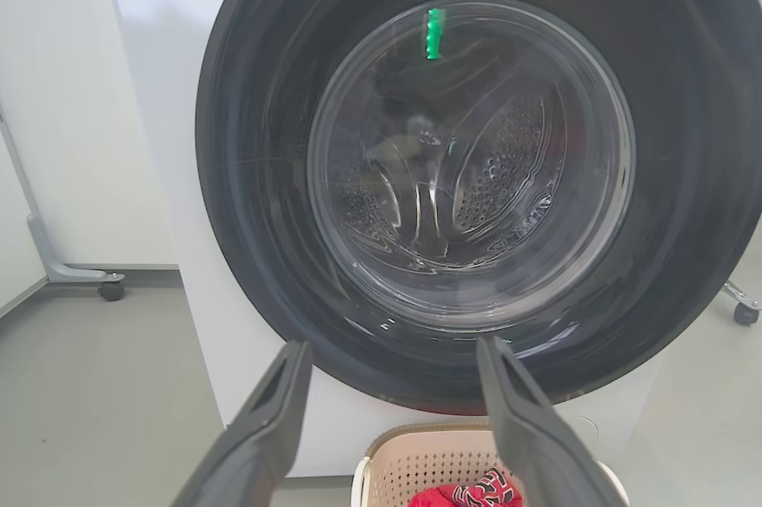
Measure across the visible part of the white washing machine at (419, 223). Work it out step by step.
Actual size ≈ 55.0 cm
Edges: (171, 223), (755, 223)
Size in the image = 755 - 171 = 584 px
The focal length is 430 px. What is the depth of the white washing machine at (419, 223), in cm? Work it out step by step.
Depth = focal length × actual size / size in the image = 430 × 55.0 / 584 = 40.5 cm
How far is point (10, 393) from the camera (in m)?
0.788
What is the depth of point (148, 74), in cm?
38.4
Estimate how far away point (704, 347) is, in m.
1.000
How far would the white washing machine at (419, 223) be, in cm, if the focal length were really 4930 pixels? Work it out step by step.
Depth = focal length × actual size / size in the image = 4930 × 55.0 / 584 = 464.3 cm
